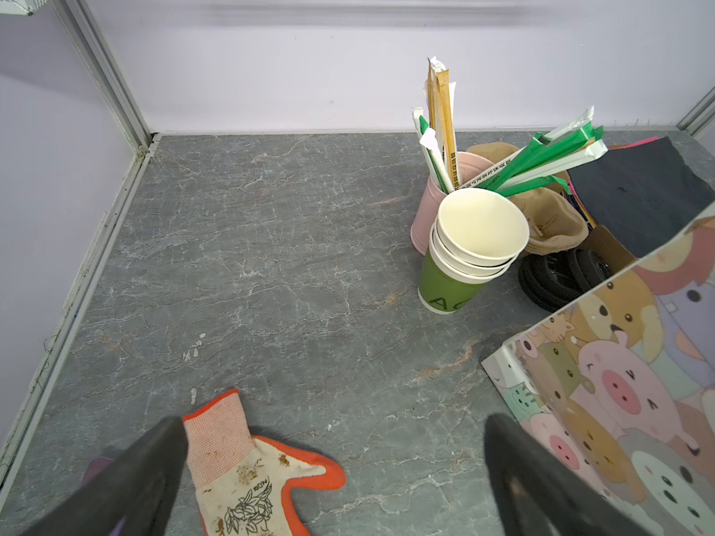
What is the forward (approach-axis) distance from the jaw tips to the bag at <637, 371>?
7.8 centimetres along the approach axis.
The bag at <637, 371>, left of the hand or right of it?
Right, no doubt.
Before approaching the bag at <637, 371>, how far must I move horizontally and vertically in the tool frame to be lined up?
Move 19.5 centimetres to the right and 5.4 centimetres down.
